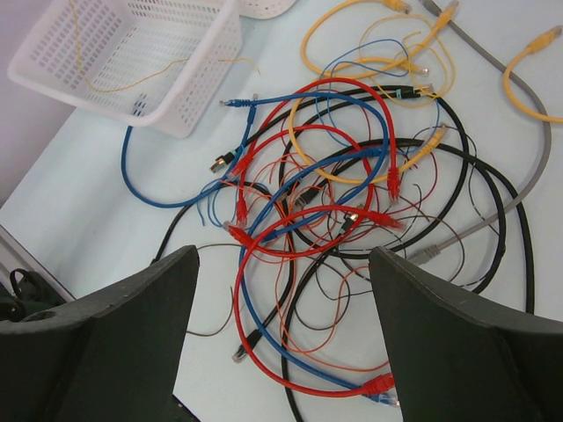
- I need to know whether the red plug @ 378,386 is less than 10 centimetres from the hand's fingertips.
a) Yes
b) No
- b
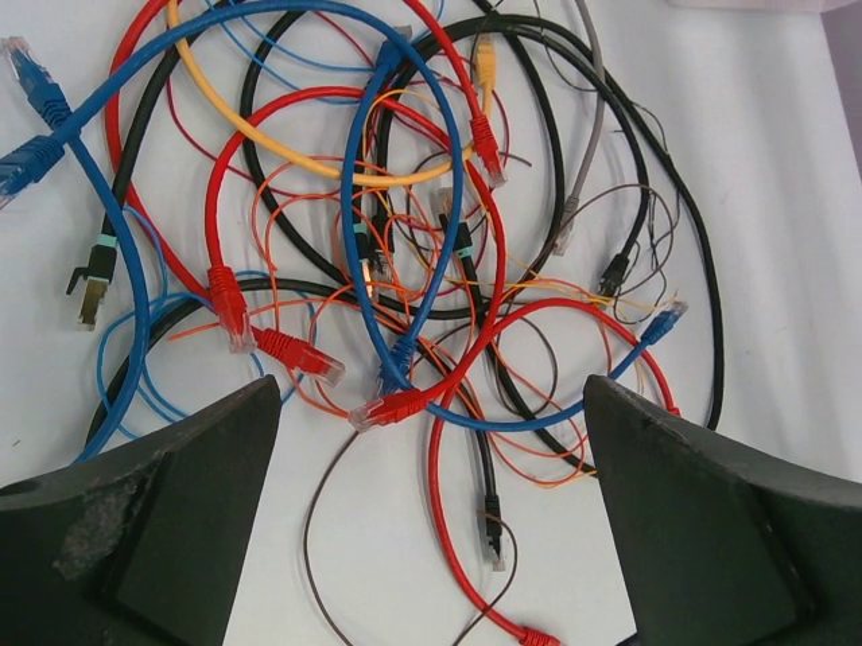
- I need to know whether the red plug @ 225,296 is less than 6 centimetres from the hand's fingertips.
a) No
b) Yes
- a
